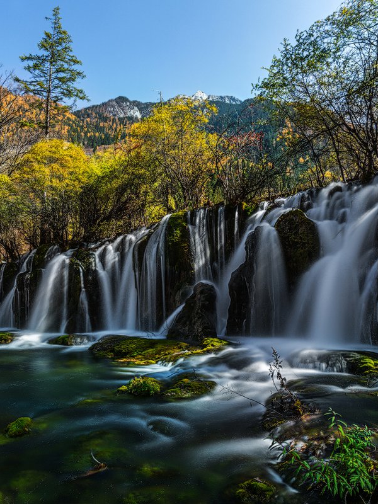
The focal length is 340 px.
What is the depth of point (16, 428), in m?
4.414
